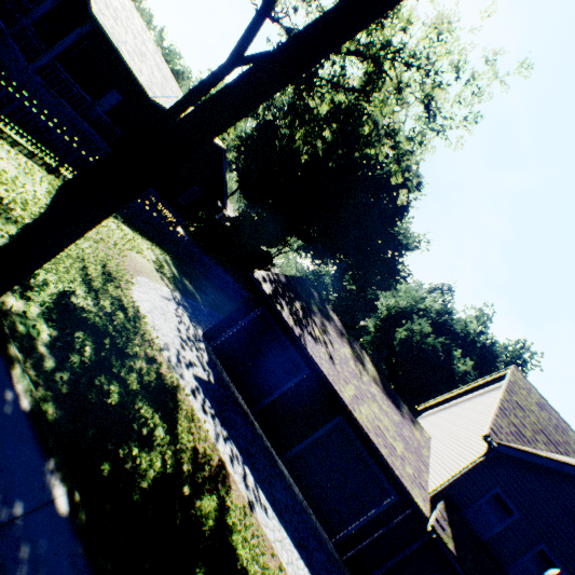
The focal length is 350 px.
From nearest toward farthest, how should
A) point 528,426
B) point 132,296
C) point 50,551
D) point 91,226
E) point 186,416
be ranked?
1. point 91,226
2. point 50,551
3. point 186,416
4. point 132,296
5. point 528,426

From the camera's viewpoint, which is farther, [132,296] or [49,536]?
[132,296]

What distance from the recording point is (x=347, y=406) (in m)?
12.5

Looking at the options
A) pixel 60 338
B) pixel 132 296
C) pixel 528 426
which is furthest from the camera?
pixel 528 426

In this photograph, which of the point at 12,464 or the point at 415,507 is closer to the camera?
the point at 12,464

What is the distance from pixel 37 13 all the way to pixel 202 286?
14882 mm

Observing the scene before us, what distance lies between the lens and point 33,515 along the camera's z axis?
3834 millimetres

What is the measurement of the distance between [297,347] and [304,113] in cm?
897

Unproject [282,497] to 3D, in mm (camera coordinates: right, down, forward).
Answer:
(-204, 6901, 11256)

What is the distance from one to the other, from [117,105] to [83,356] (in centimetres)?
1780

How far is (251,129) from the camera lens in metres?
40.5

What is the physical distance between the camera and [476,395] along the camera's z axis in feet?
62.9

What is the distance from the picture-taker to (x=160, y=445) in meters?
7.00

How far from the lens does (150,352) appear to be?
940 centimetres

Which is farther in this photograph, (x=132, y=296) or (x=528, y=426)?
(x=528, y=426)

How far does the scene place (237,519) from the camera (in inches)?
312

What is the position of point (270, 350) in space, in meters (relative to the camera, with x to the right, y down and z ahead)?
(-0.78, 2.69, 14.76)

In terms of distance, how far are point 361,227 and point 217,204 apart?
2980 centimetres

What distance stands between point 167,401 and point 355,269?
139ft

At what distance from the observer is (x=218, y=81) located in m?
11.9

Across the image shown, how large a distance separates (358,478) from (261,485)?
182 inches

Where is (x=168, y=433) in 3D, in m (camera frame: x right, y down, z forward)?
(-2.70, 3.30, 7.68)

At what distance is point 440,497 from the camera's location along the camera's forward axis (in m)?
12.7
